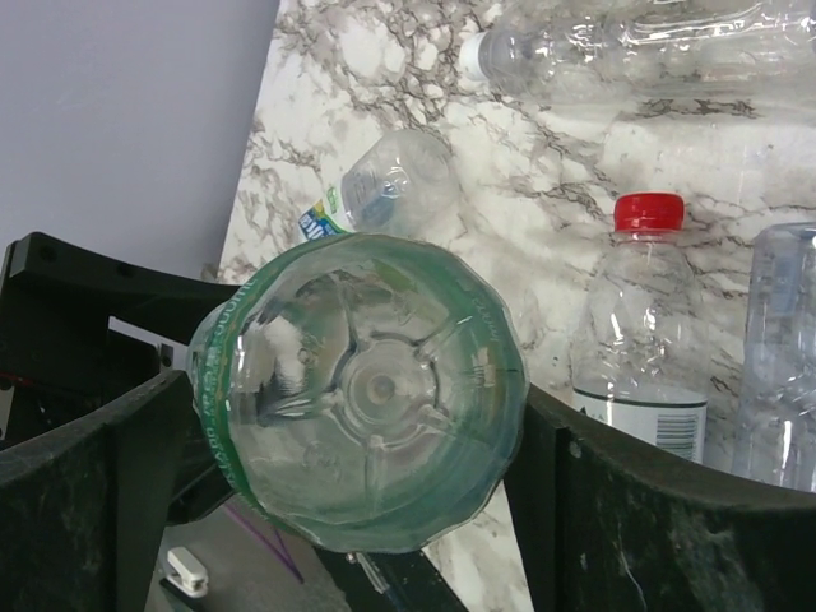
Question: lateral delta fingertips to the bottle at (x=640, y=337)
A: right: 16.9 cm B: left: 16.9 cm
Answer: A: right: 16.9 cm

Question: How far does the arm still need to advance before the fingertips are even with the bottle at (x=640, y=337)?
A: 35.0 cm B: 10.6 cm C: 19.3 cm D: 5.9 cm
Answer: B: 10.6 cm

